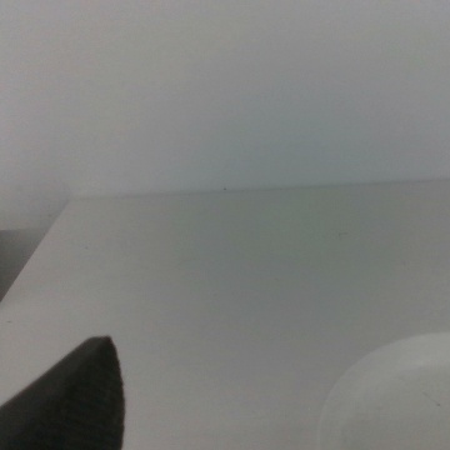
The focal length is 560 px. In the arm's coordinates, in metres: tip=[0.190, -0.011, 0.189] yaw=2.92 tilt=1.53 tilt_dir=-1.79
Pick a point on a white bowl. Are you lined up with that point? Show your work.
White bowl: at (430, 394)
Going straight down, the gripper lands: below the picture
Offset right in the picture: about 0.084 m
Offset up in the picture: about 0.172 m
Picture right, in the arm's axes = (cos(yaw), sin(yaw)) = (cos(2.92), sin(2.92)) = (-0.976, 0.220)
Picture up, in the arm's axes = (-sin(yaw), cos(yaw)) = (-0.220, -0.976)
Move = offset right * picture right + offset up * picture up = 0.084 * (-0.976, 0.220) + 0.172 * (-0.220, -0.976) = (-0.120, -0.149) m
Goal = tip + move = (0.190, -0.011) + (-0.120, -0.149) = (0.070, -0.160) m
Length of the move = sqrt((-0.120)^2 + (-0.149)^2) = 0.191 m
Lined up (within 0.02 m)? 0.191 >= 0.02, so no
